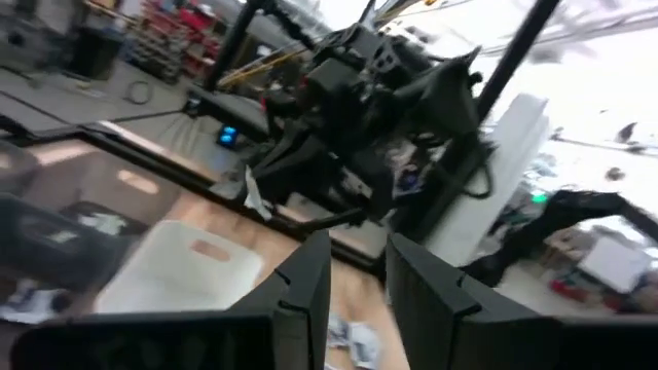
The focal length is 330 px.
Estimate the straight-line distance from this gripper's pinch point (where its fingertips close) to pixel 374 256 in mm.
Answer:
710

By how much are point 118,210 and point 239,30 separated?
0.81 m

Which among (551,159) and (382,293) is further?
(551,159)

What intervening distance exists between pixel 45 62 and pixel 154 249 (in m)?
3.79

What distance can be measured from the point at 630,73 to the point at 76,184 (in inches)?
187.02

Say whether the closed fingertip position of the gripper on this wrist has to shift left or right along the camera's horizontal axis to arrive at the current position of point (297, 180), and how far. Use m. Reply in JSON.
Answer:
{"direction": "left", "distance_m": 0.041}

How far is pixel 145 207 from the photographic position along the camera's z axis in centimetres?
52.4

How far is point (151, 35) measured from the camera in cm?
387.2

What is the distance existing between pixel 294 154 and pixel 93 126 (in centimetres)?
55.6

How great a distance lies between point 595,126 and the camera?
3.67 metres

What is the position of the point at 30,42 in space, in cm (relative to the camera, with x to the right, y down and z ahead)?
(-267.3, -129.1, 292.5)

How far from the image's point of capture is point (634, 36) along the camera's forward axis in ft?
11.09

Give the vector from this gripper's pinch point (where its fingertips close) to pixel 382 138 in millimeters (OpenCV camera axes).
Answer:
(36, -64, 192)

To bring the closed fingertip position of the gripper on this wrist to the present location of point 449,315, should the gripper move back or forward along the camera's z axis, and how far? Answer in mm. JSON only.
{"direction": "back", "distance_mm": 48}

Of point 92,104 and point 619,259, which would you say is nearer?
point 92,104

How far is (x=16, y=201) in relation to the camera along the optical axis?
0.32 metres

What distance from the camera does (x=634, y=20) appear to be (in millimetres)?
3381

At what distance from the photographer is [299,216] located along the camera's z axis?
80.5 cm

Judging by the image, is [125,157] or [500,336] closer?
[500,336]

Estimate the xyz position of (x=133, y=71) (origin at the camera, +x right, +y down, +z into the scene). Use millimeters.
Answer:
(-2427, -1427, 4028)

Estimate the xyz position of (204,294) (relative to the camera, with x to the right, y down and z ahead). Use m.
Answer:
(-0.161, 0.134, 0.418)

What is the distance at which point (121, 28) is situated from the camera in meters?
3.81

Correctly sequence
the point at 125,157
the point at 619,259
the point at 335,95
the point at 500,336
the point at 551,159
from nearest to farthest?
the point at 500,336, the point at 335,95, the point at 125,157, the point at 619,259, the point at 551,159

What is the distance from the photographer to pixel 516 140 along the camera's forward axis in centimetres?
320.6

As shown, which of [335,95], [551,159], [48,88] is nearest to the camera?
[335,95]

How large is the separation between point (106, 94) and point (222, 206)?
334.5cm

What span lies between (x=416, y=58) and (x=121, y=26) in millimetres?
4629
